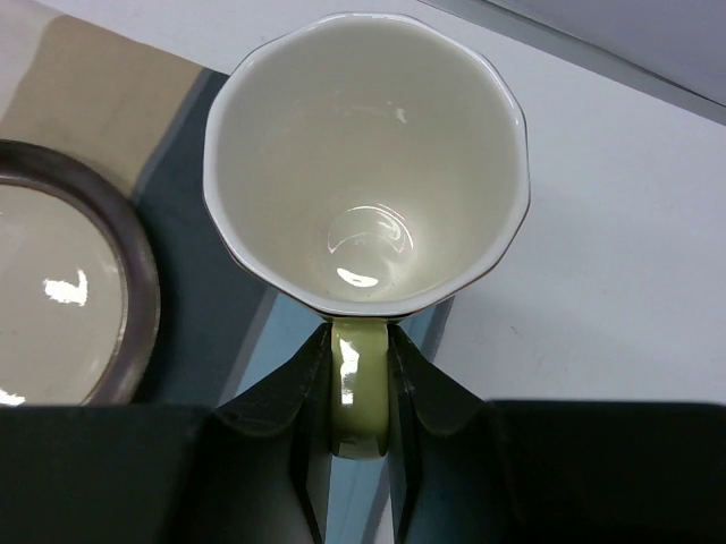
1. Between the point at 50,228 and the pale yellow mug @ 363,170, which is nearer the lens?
The pale yellow mug @ 363,170.
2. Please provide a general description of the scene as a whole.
A gripper with dark fingers is positioned around the handle of an empty mug, which is viewed from above. Beneath it lies a striped cloth or mat on a white surface, and a round dish with a dark rim is partly visible at the left.
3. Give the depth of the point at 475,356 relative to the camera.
Around 314 mm.
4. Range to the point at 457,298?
Around 322 mm.
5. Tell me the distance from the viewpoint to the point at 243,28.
Around 351 mm.
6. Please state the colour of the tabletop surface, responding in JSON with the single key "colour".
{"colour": "white"}
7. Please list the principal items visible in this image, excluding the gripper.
Mug, dark-rimmed plate or dish, striped cloth or mat, white surface
